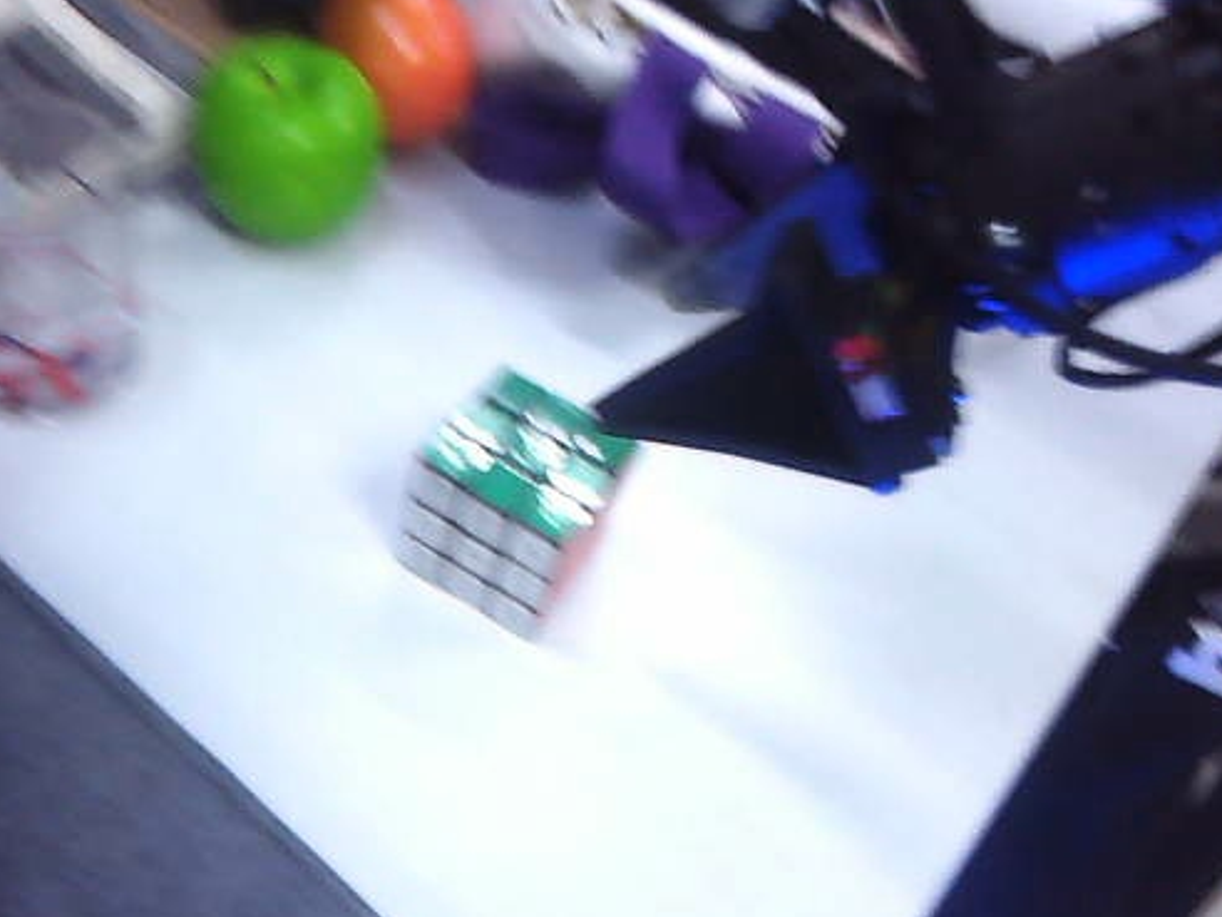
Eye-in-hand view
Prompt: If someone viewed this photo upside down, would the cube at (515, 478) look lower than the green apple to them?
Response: no

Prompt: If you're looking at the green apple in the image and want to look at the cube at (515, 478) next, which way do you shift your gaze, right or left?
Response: right

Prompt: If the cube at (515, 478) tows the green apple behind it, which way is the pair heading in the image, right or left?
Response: right

